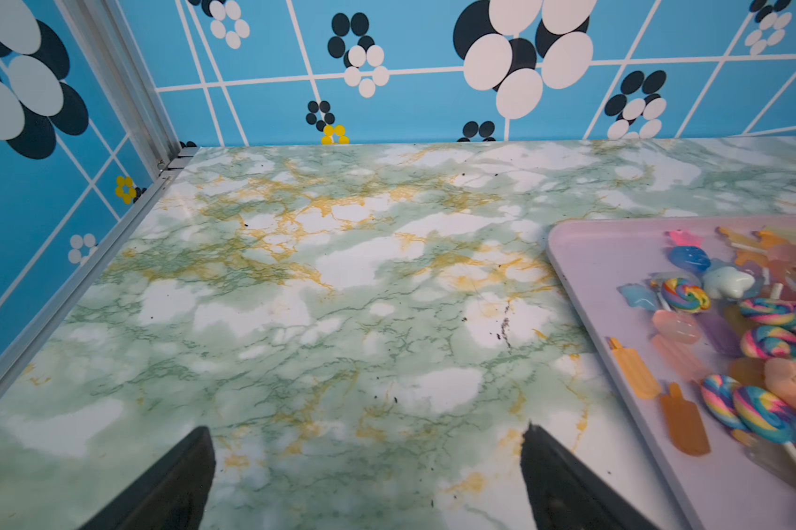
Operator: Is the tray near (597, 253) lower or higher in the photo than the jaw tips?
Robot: The tray near (597, 253) is higher in the photo.
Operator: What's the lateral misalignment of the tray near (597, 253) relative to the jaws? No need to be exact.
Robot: Centering the tool tip on the tray near (597, 253) calls for a sideways translation of 8 inches to the right.
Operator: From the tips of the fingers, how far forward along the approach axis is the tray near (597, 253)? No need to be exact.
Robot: The approach-axis offset between the TCP and the tray near (597, 253) is 7 inches.
